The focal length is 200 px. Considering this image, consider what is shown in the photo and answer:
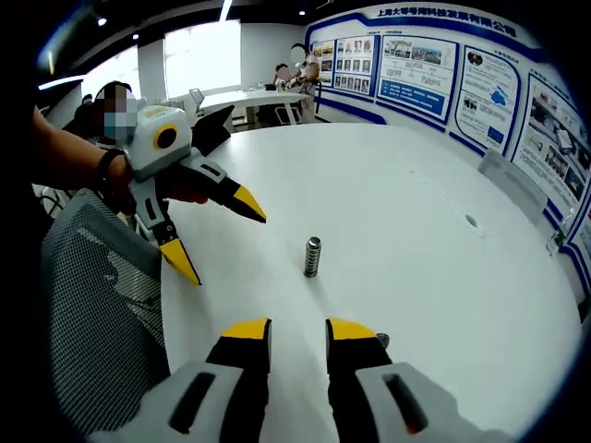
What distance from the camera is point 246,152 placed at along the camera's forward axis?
49.6 centimetres

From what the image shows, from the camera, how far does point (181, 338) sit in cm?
16.0

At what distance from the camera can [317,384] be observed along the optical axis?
0.139 meters

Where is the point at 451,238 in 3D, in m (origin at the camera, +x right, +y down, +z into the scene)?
(0.281, 0.018, 0.280)

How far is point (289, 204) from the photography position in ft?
1.078

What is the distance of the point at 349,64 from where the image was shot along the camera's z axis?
227.4 cm

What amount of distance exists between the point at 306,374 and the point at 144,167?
24.4cm

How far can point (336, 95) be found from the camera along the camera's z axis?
2901 millimetres

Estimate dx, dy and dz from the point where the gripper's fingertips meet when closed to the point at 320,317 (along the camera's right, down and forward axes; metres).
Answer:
(0.019, 0.032, 0.067)

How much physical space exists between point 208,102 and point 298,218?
230.4 cm

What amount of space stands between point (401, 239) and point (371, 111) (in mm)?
2881

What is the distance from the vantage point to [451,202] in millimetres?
368

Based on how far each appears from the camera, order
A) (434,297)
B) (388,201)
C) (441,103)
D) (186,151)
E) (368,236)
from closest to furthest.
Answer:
(186,151) < (434,297) < (368,236) < (388,201) < (441,103)

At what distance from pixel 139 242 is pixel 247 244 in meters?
0.165

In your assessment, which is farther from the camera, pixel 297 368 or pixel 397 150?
pixel 397 150

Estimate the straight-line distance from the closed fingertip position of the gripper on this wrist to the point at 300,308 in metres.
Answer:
0.077

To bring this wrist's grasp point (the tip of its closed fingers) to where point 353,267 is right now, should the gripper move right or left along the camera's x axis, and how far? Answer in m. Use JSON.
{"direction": "right", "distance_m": 0.065}

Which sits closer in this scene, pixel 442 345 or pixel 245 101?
pixel 442 345

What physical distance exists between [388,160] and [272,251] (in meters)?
0.447

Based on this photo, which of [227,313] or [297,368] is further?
[227,313]

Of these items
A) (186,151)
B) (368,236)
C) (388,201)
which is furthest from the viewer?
(388,201)

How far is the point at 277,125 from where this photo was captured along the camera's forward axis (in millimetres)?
2163

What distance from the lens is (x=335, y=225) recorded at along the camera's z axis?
0.294 metres

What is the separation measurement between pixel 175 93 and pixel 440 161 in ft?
14.688

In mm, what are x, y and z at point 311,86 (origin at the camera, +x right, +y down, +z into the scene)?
(157, -1768, 1951)

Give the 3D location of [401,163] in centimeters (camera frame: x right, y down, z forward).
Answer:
(29.9, -19.0, 49.3)

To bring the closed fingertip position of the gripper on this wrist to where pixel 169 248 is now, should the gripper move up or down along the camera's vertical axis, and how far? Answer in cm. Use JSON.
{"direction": "up", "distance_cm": 4.4}
